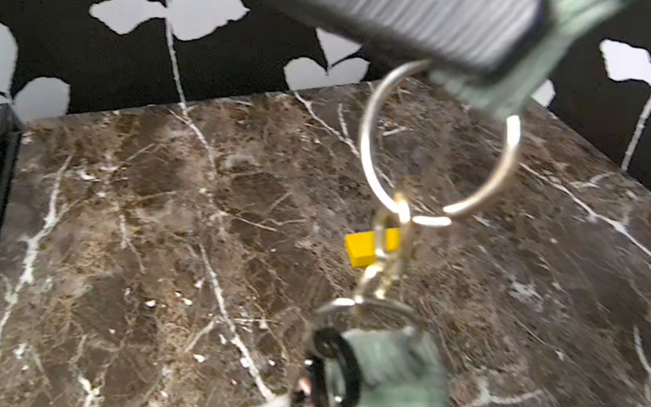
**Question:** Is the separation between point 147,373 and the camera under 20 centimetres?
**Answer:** nope

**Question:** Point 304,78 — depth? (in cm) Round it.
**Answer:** 76 centimetres

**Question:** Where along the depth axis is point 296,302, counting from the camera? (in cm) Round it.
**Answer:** 44 centimetres

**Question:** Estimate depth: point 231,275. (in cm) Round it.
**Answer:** 46 centimetres

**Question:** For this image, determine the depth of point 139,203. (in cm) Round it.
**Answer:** 52 centimetres

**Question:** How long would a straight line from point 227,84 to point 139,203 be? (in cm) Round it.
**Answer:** 27 centimetres

